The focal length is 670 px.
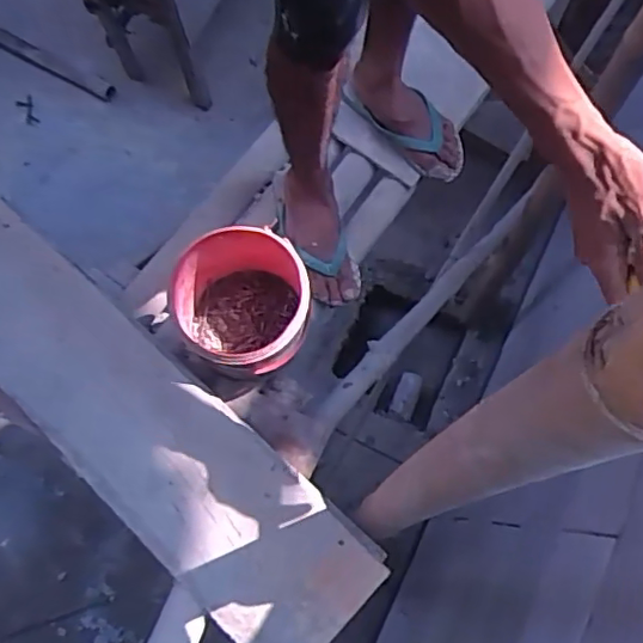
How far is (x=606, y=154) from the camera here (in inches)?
18.54

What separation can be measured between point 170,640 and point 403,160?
78.8 cm

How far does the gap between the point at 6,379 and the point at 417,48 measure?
0.850 meters

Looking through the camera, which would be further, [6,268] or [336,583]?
[6,268]

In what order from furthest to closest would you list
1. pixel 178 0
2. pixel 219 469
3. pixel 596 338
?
pixel 178 0 → pixel 219 469 → pixel 596 338

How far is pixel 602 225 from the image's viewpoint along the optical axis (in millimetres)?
473

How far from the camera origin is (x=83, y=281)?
1.109 m

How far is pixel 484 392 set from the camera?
2176 mm

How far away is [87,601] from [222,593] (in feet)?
4.532

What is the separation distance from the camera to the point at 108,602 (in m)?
2.012

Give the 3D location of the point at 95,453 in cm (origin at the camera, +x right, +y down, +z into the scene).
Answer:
(-32.1, 18.7, 95.0)

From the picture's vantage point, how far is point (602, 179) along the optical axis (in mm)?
472

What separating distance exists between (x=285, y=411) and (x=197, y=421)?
0.433 ft

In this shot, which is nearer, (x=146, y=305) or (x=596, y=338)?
(x=596, y=338)

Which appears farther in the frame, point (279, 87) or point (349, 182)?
point (349, 182)

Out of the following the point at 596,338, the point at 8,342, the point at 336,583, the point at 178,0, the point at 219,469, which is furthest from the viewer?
the point at 178,0

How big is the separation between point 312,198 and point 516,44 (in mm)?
571

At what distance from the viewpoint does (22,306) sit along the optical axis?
1059 mm

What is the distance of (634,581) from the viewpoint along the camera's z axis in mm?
743

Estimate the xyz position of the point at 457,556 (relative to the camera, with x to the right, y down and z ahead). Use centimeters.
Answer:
(29.5, 51.1, 146.1)

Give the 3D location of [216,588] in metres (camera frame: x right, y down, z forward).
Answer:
(-0.132, 0.337, 0.847)

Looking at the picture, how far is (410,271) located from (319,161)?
1511 mm

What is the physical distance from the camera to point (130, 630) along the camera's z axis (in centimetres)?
199.9
